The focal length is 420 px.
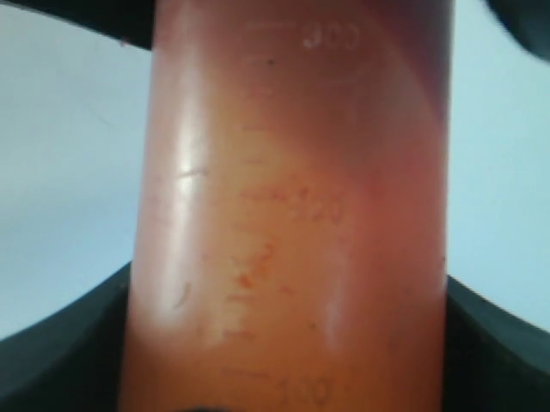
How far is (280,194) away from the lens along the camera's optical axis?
2.74 inches

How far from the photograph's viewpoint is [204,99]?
0.248 feet

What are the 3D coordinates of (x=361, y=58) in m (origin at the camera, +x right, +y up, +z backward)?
(0.015, 0.022, -0.072)

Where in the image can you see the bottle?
[293,215]

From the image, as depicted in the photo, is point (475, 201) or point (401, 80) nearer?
point (401, 80)

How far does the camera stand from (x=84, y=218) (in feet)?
1.323

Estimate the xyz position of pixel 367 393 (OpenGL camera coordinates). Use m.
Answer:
(0.016, -0.034, -0.071)

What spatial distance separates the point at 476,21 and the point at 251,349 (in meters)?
0.254

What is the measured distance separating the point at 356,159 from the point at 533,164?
11.50 inches

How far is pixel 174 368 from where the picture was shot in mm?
73

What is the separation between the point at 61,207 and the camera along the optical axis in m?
0.397

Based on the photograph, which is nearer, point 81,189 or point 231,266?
point 231,266

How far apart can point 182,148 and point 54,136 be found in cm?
37.9

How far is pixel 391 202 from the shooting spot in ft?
0.244

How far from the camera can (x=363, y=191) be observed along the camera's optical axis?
72 millimetres

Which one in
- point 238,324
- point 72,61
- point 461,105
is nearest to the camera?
point 238,324

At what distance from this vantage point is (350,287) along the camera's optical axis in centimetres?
7.0
